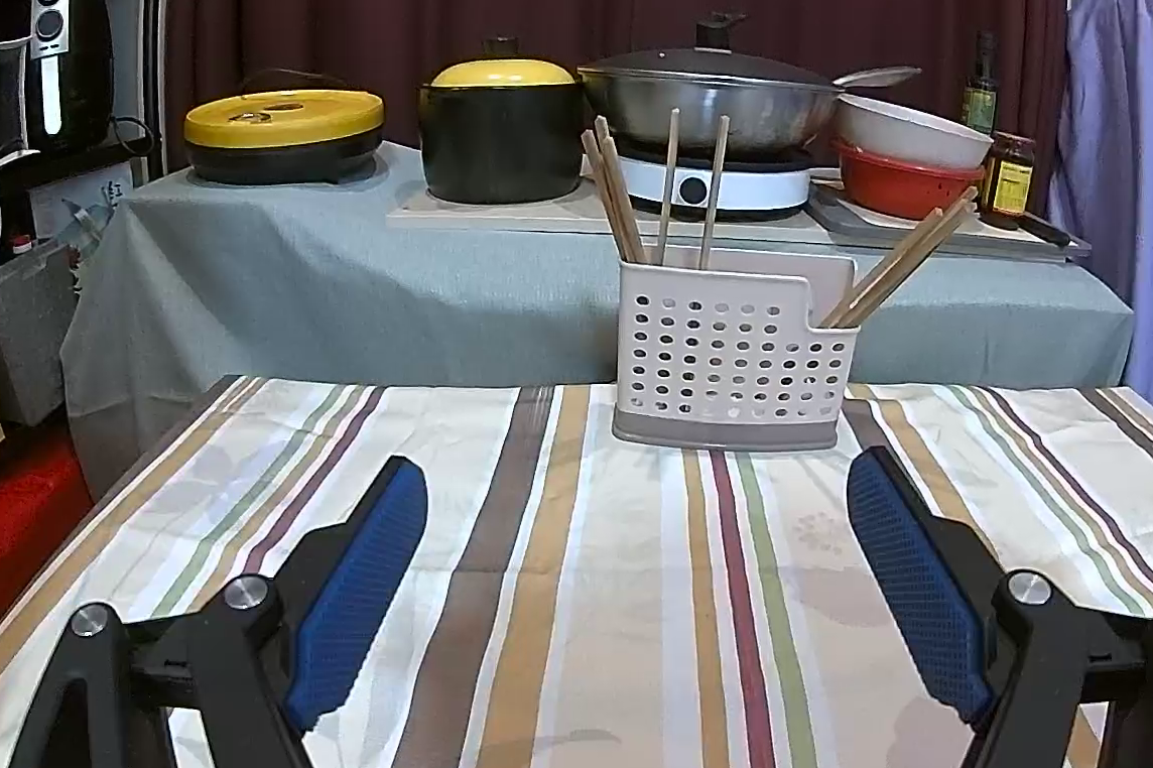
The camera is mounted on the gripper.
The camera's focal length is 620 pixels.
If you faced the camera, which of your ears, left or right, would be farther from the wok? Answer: Right.
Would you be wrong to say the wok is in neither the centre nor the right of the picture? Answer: Yes.
